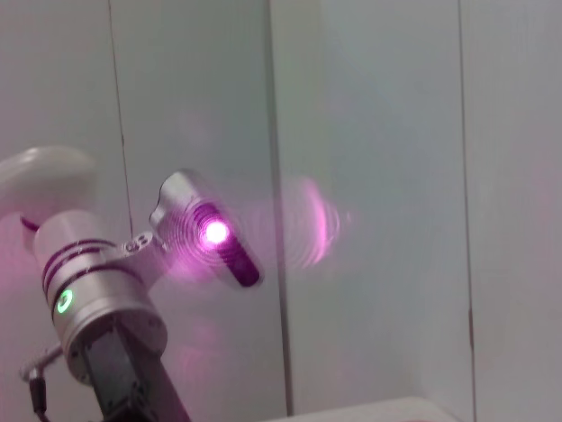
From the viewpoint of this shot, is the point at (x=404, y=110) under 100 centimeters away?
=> Yes
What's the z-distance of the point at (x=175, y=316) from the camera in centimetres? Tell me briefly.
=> Looks like 140.1 centimeters.
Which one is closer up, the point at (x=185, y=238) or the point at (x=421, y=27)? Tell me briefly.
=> the point at (x=185, y=238)
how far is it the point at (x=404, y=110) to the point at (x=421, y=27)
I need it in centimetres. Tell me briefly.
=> approx 10.4 centimeters
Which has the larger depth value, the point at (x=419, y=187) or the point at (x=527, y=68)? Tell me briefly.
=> The point at (x=419, y=187), I'd say.
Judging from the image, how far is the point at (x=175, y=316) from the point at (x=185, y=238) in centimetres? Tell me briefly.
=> They're about 108.4 centimeters apart.
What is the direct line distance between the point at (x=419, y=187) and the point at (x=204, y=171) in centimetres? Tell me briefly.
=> Around 78.3 centimeters.
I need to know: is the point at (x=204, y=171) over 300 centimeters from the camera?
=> No
